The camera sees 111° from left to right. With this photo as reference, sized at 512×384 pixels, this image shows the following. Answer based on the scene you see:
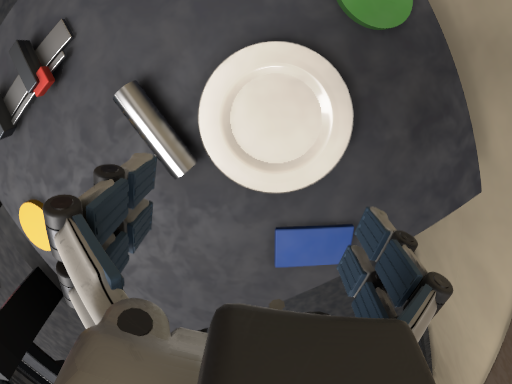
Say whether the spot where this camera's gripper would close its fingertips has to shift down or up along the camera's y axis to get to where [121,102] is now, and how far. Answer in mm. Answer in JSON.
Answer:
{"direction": "up", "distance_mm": 104}

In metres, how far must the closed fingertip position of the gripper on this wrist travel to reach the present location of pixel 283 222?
0.17

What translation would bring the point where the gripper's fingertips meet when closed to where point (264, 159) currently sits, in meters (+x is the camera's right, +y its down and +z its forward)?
(0.009, -0.050, 0.131)

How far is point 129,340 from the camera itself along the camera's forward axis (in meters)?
0.04

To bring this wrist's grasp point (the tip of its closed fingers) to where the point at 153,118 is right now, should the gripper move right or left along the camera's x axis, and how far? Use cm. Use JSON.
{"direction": "left", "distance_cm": 10.2}

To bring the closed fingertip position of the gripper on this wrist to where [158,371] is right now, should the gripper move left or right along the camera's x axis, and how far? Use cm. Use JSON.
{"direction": "left", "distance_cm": 1.7}

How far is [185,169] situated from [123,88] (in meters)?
0.10

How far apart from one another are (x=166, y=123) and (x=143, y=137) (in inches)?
1.09

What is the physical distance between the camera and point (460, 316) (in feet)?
2.48

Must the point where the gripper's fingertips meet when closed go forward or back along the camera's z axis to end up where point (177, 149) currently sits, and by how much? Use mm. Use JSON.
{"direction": "forward", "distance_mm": 105}

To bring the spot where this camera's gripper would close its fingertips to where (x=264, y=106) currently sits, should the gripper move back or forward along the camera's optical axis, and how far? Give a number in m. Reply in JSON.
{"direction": "forward", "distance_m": 0.109}

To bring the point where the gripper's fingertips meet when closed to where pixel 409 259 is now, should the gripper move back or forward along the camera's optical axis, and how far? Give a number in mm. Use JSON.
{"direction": "back", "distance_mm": 50}

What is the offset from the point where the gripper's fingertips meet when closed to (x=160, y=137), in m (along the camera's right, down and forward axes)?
(-0.095, -0.069, 0.096)

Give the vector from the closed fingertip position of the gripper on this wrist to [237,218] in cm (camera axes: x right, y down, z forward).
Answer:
(-2.2, 1.7, 16.7)

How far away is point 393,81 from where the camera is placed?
9.68 inches

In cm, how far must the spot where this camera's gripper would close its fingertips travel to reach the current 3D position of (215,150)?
14.1

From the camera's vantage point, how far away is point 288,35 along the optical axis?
0.23 meters

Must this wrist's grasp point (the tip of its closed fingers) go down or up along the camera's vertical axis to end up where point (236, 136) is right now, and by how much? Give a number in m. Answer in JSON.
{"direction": "up", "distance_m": 0.073}

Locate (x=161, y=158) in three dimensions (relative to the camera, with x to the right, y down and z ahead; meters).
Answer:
(-0.096, -0.034, 0.255)

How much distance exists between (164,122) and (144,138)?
2.6cm
